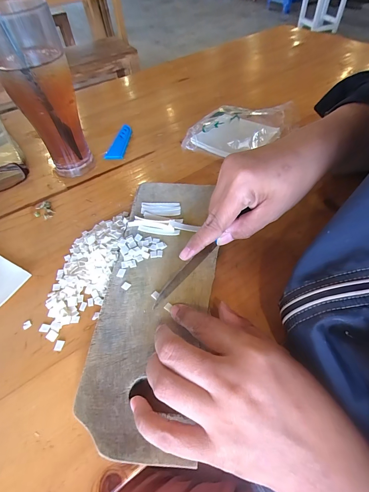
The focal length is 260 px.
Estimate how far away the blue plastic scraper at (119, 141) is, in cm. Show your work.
Endpoints: (129, 125), (107, 160)
Real span ≈ 6.5 cm
Apparent span = √((129 − 107)² + (160 − 125)²) = 41 px
Depth = focal length × real span ÷ apparent span = 260 × 6.5 ÷ 41 = 41.2 cm
